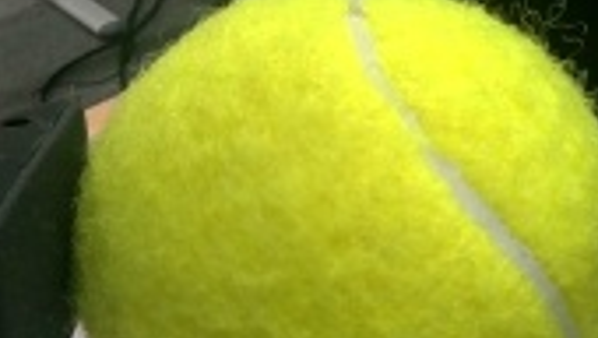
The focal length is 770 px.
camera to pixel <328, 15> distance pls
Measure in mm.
87 mm
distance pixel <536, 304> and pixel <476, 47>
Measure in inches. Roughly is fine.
1 in
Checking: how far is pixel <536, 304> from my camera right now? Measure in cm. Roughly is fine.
8 cm
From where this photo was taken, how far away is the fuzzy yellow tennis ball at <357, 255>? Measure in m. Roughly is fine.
0.08 m
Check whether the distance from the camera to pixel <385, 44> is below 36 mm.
no
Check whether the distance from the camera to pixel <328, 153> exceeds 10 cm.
no
